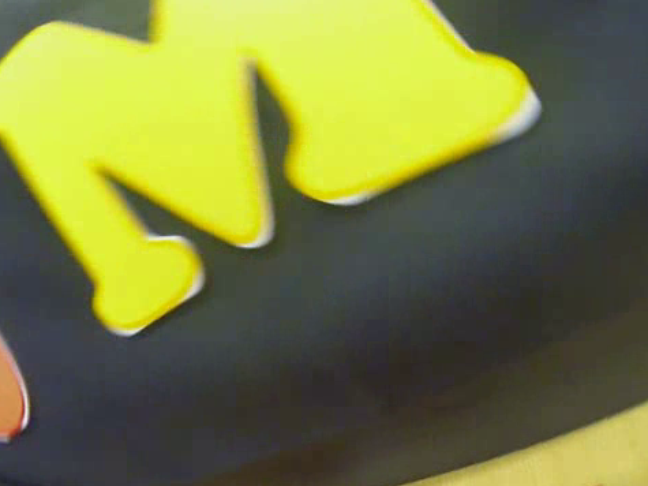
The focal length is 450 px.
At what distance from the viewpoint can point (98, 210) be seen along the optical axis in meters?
0.304

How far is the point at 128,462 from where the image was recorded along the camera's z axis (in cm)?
43.0

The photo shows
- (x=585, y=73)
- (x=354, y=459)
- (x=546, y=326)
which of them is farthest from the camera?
(x=354, y=459)

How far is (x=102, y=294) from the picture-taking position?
13.11 inches

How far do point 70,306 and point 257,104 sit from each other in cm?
25.3

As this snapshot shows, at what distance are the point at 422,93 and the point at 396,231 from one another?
0.100m

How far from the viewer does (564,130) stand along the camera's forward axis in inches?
9.34

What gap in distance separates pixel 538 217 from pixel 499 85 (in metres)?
0.100

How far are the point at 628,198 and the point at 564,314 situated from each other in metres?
0.111

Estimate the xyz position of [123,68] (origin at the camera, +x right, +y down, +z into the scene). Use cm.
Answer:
(-14.4, -14.5, 26.5)

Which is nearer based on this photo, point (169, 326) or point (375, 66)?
point (375, 66)

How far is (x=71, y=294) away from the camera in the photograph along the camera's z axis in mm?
341

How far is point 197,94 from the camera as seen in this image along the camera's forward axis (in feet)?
0.879

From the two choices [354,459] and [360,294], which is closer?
[360,294]

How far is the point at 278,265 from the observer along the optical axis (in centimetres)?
30.1

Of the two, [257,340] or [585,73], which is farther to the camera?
[257,340]

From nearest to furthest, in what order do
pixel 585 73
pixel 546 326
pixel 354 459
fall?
pixel 585 73
pixel 546 326
pixel 354 459

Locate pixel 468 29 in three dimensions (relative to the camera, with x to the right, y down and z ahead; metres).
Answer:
(0.074, -0.150, 0.226)

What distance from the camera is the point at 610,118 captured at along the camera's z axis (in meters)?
0.228

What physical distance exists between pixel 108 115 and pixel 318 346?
253 mm

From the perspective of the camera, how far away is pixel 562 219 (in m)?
0.258

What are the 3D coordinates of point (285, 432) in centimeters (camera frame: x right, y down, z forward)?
(-4.2, 19.6, 37.6)

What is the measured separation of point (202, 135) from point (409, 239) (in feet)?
0.514
